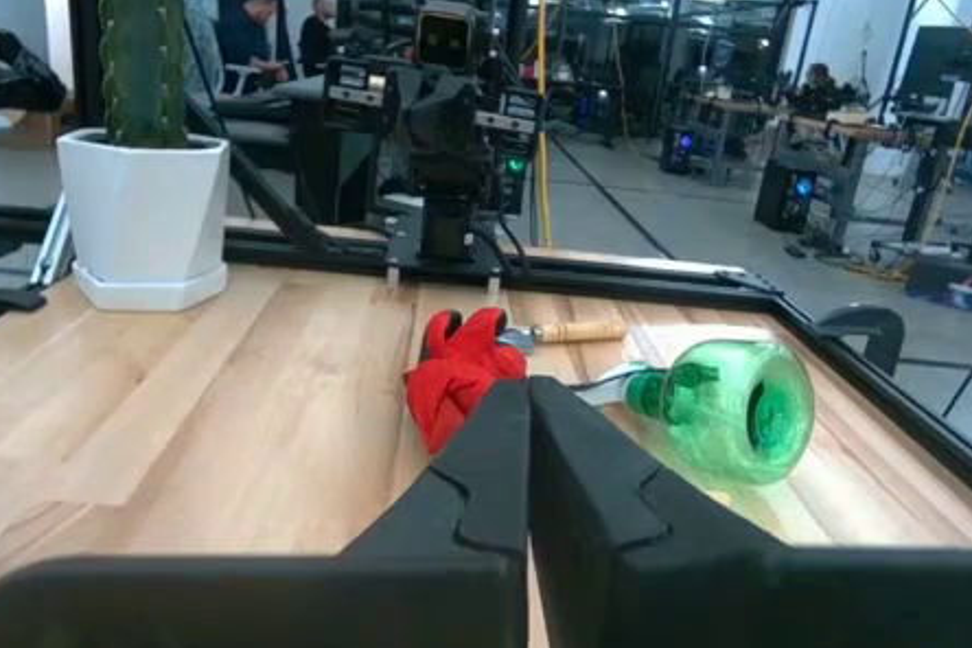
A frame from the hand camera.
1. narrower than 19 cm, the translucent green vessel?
Yes.
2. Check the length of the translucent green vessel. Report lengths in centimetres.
It measures roughly 12.1 cm.
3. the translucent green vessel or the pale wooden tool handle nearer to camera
Closer: the translucent green vessel
